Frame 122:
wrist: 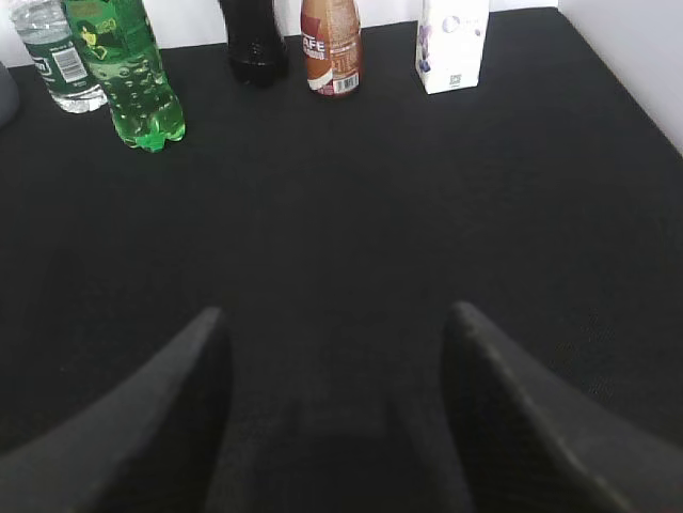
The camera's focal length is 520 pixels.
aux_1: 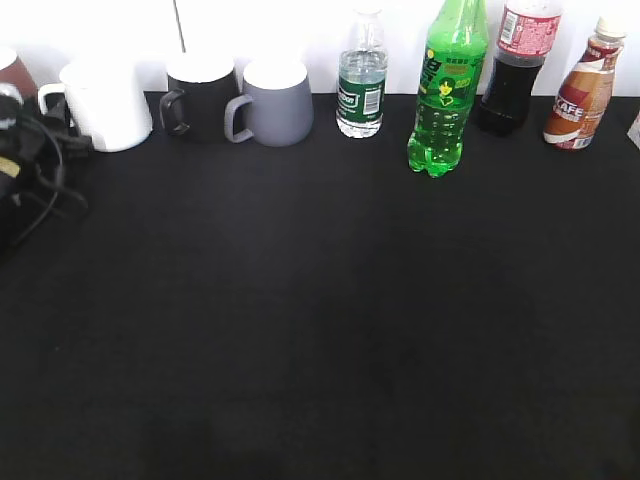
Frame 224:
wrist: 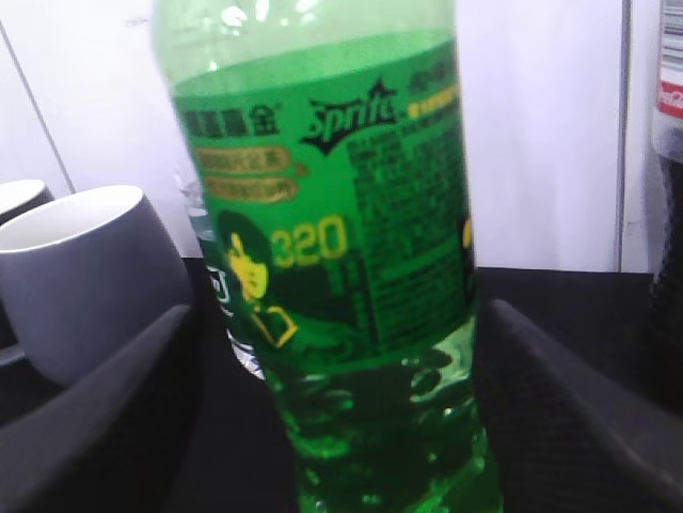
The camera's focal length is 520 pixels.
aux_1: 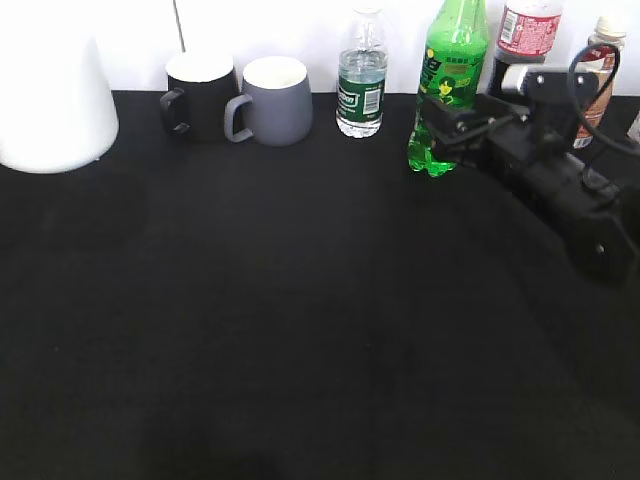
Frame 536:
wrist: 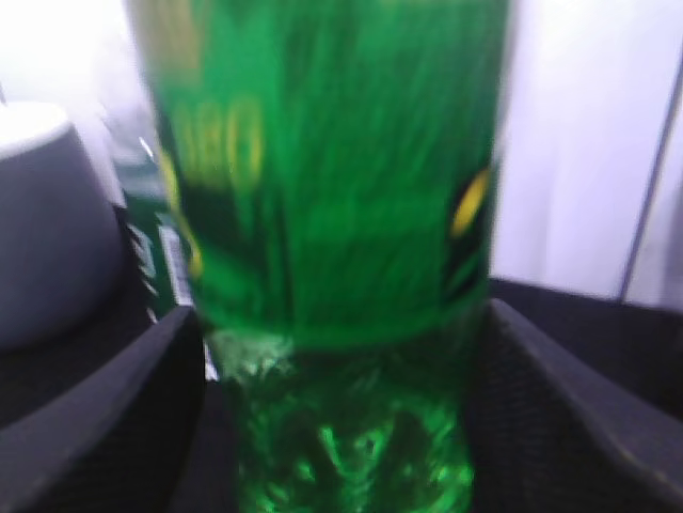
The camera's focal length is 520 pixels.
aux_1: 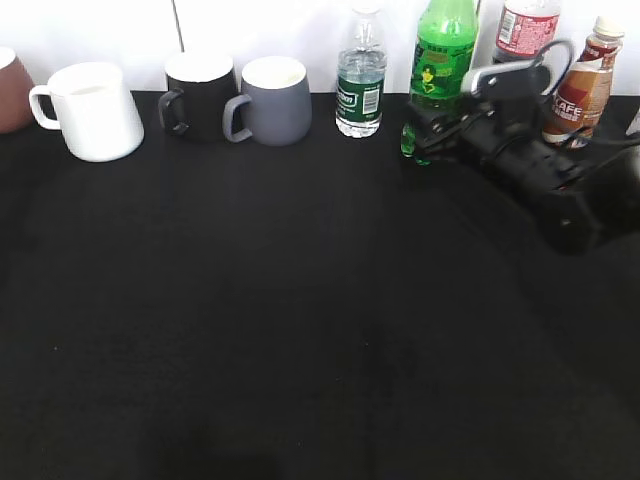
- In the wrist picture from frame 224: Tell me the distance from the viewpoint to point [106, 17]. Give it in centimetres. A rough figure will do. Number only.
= 33
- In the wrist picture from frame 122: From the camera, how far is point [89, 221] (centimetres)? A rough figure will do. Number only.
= 42
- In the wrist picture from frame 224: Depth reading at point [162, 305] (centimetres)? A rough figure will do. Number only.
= 27
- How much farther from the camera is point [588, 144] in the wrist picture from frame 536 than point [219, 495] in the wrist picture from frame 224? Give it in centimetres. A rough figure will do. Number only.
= 4
